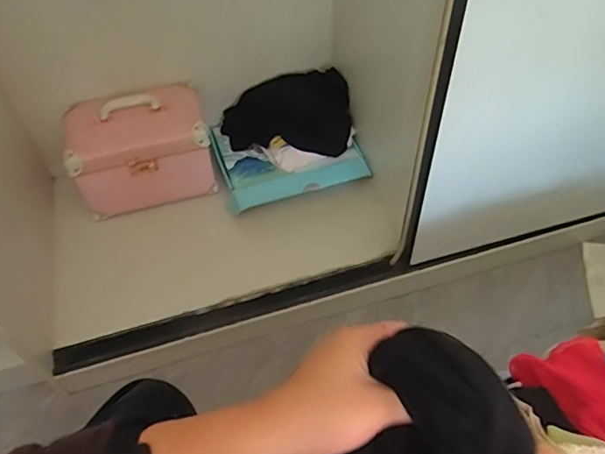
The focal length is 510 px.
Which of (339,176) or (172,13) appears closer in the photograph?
(172,13)

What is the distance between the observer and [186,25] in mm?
1198

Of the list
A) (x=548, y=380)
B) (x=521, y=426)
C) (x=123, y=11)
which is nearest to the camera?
(x=521, y=426)

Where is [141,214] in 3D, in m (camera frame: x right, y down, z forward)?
(-0.402, -0.032, 1.276)

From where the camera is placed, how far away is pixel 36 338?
4.003ft

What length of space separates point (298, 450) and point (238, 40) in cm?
119.5

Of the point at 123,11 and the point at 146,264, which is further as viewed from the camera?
the point at 146,264

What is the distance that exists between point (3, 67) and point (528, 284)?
4.011 feet

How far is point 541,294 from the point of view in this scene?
1.190m

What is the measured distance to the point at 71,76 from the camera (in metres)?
1.124

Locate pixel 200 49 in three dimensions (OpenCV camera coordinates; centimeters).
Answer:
(-25.5, -44.1, 127.2)

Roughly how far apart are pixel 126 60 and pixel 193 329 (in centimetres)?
63.2

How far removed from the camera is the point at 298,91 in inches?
52.72

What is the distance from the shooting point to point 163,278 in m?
1.284

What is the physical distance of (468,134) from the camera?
1048 millimetres

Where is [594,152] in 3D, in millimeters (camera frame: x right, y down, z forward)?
(617, -158, 1078)

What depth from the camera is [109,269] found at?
1.269 meters

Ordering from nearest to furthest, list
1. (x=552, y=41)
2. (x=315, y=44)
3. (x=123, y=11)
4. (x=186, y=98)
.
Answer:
(x=552, y=41) < (x=123, y=11) < (x=186, y=98) < (x=315, y=44)

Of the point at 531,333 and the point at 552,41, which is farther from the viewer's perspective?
the point at 531,333

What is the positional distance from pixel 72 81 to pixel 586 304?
126.1 cm

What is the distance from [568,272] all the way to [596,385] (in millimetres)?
731

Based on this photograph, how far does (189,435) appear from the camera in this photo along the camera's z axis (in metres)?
0.297

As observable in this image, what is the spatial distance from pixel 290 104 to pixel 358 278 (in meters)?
0.494
